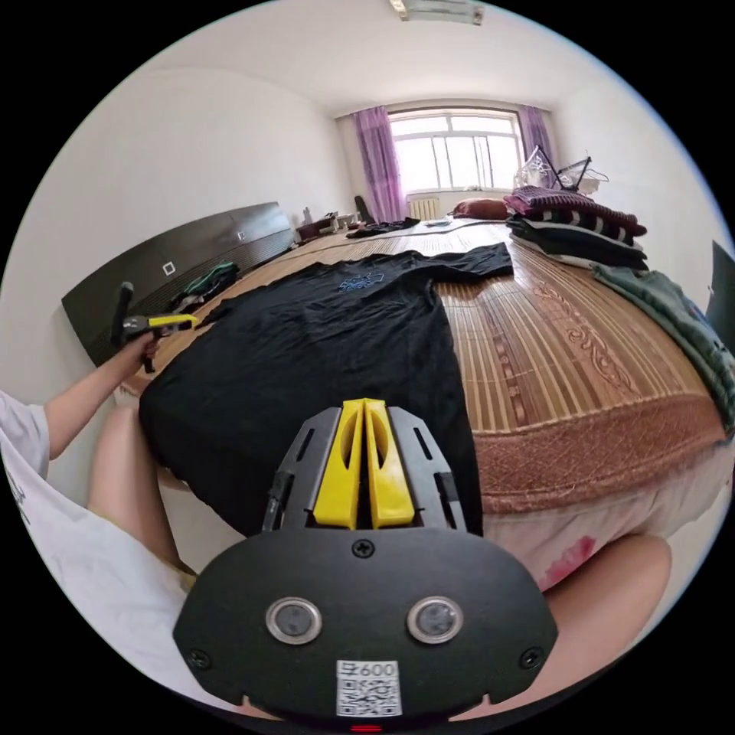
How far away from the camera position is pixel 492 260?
1.807 feet

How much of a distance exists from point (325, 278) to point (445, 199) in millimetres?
4681

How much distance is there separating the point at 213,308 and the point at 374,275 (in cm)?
93.1

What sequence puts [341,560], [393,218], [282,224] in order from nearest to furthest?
[341,560], [282,224], [393,218]

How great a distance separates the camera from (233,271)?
52.97 inches

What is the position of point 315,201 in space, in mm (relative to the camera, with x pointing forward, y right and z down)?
(3002, -935, -3106)

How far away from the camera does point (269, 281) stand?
1.034m

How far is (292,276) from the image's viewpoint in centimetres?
95.8

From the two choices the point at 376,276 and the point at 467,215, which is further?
the point at 467,215

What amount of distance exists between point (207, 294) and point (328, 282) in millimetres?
1077

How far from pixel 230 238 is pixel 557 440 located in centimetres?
286.7

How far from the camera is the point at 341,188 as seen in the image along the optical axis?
11.525ft

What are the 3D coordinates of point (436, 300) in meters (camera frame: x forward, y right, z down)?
(0.448, 0.150, -0.171)

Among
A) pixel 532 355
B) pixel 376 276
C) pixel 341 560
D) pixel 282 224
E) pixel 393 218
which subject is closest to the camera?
pixel 341 560

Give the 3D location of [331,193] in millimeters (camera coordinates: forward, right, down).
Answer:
(3300, -740, -3630)

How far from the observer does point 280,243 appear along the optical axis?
247.3cm

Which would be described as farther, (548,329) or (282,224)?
(282,224)

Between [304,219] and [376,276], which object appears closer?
[376,276]

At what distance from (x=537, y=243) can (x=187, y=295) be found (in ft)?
6.384

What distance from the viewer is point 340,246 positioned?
4.393ft

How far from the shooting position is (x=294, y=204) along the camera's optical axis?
261.7cm

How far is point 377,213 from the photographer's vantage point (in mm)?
3989
